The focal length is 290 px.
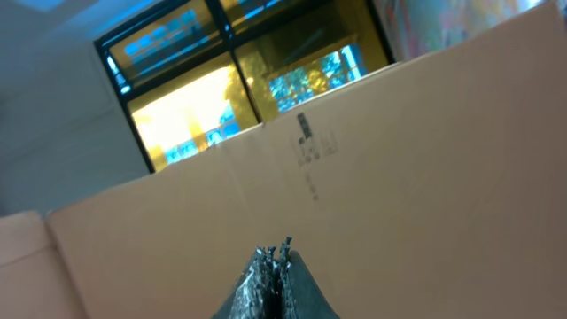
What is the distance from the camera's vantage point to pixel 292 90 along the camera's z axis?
257.6cm

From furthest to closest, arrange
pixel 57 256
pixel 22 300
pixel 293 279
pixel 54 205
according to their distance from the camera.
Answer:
pixel 54 205, pixel 57 256, pixel 22 300, pixel 293 279

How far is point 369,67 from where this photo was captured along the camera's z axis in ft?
8.049

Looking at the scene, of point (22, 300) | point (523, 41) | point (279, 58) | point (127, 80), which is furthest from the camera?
point (127, 80)

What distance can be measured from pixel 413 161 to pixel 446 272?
0.955 ft

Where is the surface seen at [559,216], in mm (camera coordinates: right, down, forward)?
(629, 132, 644)

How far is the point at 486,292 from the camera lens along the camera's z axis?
69.5 cm

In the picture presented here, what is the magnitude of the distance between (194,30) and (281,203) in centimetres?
232.6

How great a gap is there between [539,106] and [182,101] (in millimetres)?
2583

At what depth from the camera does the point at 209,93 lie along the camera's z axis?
2.651m

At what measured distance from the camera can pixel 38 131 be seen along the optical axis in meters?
2.782

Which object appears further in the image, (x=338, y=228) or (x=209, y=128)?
(x=209, y=128)

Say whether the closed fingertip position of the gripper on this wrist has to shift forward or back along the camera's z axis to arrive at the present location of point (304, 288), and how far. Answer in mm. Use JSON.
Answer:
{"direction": "back", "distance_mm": 29}

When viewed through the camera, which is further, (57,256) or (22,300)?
(57,256)

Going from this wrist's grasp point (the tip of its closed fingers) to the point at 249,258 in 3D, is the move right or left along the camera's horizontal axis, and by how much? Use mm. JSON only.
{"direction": "left", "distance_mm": 89}

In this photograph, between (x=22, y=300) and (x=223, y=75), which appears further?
(x=223, y=75)

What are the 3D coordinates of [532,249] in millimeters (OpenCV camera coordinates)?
(586, 212, 663)

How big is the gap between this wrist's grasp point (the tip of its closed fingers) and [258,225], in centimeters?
72.1

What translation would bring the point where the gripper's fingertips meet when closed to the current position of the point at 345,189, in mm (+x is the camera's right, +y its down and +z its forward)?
(165, 45, 644)

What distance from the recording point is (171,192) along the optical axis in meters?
0.837

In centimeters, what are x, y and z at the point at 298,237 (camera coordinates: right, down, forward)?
(4.7, 21.4, 78.0)

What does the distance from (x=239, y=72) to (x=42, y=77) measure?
1.894m

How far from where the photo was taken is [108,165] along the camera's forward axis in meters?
2.755

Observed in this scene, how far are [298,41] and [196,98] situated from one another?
1.062m

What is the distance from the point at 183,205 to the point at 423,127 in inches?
26.47

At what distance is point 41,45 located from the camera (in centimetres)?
248.5

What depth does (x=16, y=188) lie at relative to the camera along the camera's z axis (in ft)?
9.539
